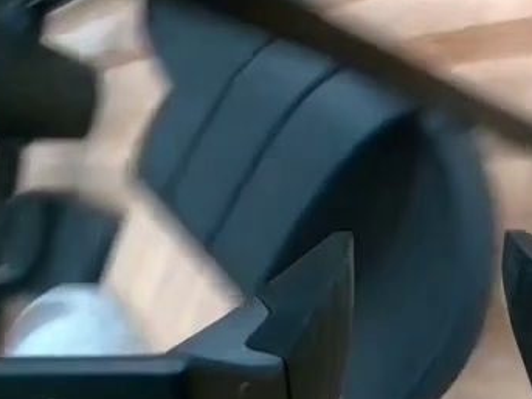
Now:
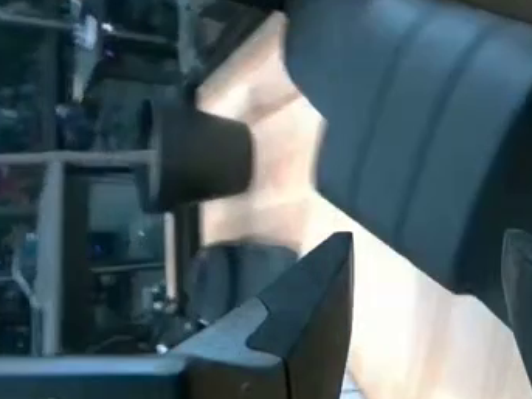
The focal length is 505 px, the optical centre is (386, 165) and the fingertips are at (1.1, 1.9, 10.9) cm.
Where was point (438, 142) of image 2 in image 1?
[264, 166]
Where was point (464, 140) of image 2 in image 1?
[289, 172]
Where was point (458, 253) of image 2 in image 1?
[269, 269]
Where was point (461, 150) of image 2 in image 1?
[284, 181]
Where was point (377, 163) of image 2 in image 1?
[200, 170]
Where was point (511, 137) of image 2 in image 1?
[338, 179]
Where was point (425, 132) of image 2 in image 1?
[254, 152]
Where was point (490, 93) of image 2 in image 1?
[325, 132]
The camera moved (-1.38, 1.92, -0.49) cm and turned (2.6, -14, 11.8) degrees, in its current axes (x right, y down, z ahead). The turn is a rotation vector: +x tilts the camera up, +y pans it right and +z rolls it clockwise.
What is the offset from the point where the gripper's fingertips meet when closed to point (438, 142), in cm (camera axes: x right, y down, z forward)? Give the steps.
In image 1: (264, 166)
Lens distortion: small
Corrected for the turn = (264, 166) rotated by (-2.6, 14, -11.8) degrees = (394, 200)
Parallax in y = 200 - 142 = 58 px
Pixels from centre = 200 - 165 = 35 px
Depth = (focal length * move down - pixels from centre * move ahead) / parallax = (505 * 1.92 - 35 * (-0.49)) / 58 = (969.6 - (-17.15)) / 58 = 986.75 / 58 = 17.0 cm
Right of the camera = (x - centre x) * depth / focal length = (438 - 386) * 17.0 / 505 = 1.8 cm
Down from the camera = (y - centre y) * depth / focal length = (142 - 165) * 17.0 / 505 = -0.8 cm
Offset = (right, down, depth) - fingertips = (1.8, -0.8, 17.0) - (1.1, 1.9, 10.9) = (0.7, -2.7, 6.1) cm
Between the fingers? no
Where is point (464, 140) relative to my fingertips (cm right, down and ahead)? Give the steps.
In image 1: (289, 172)
Lens distortion: small
Corrected for the turn = (289, 172) rotated by (-2.6, 14, -11.8) degrees = (418, 201)
Parallax in y = 201 - 140 = 61 px
Pixels from centre = 201 - 165 = 36 px
Depth = (focal length * move down - pixels from centre * move ahead) / parallax = (505 * 1.92 - 36 * (-0.49)) / 61 = (969.6 - (-17.64)) / 61 = 987.24 / 61 = 16.2 cm
Right of the camera = (x - centre x) * depth / focal length = (464 - 386) * 16.2 / 505 = 2.5 cm
Down from the camera = (y - centre y) * depth / focal length = (140 - 165) * 16.2 / 505 = -0.8 cm
Offset = (right, down, depth) - fingertips = (2.5, -0.8, 16.2) - (1.1, 1.9, 10.9) = (1.4, -2.7, 5.3) cm
Between the fingers? no
